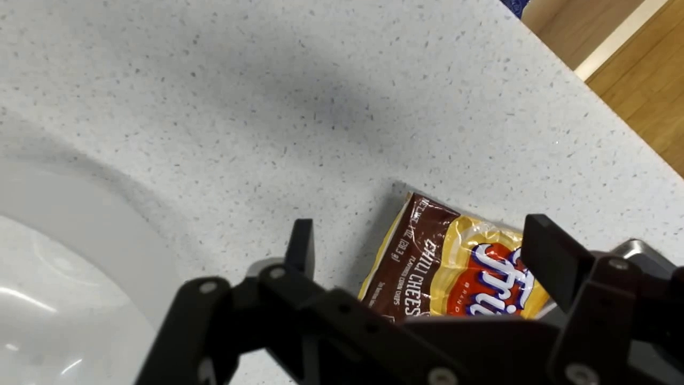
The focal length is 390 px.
Operator: what depth is the spot at (420, 22) at
Robot: 21 cm.
Operator: what depth is the spot at (463, 259) at
Robot: 26 cm.
Operator: what depth is the spot at (506, 48) at
Robot: 21 cm.
Operator: what depth is the spot at (372, 220) at
Robot: 26 cm.
Operator: what depth is the spot at (112, 311) at
Robot: 30 cm.
Operator: what depth is the spot at (184, 146) at
Robot: 24 cm.
Operator: Find the depth of the spot at (84, 342).
Robot: Roughly 30 cm from the viewpoint.
Operator: Using depth, how far is the spot at (372, 220) from the spot at (84, 342)?
Robot: They're about 24 cm apart.
